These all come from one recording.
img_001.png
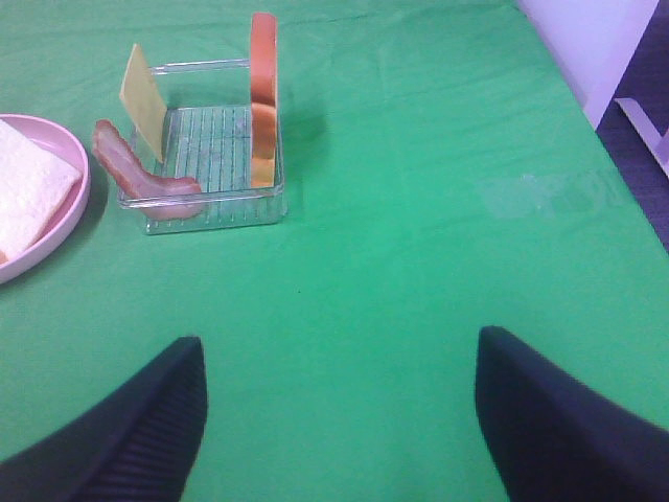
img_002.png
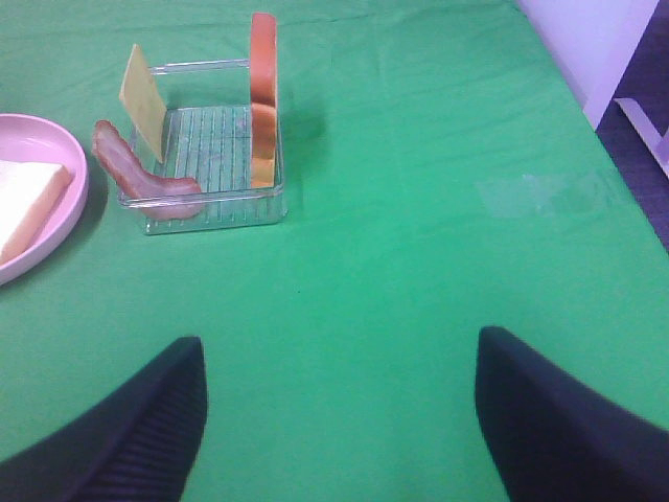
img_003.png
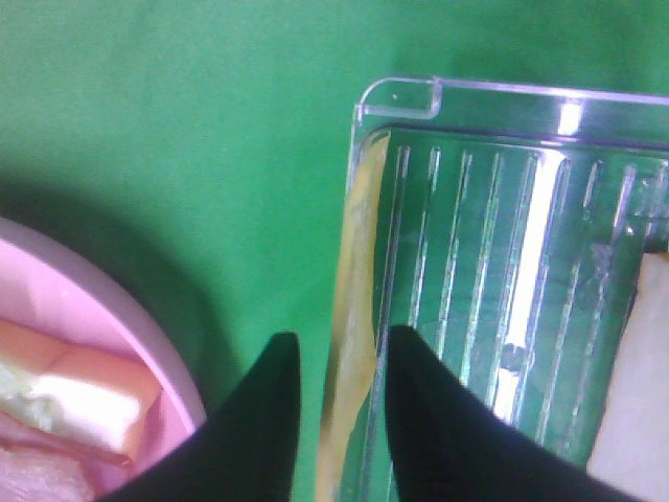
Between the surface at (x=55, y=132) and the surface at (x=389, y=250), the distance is 12.6cm.
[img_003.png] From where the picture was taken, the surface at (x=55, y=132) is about 18.6cm away.
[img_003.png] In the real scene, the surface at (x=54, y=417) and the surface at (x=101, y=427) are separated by 1.6cm, point to point.
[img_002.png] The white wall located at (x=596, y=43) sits 58.4cm from the camera.
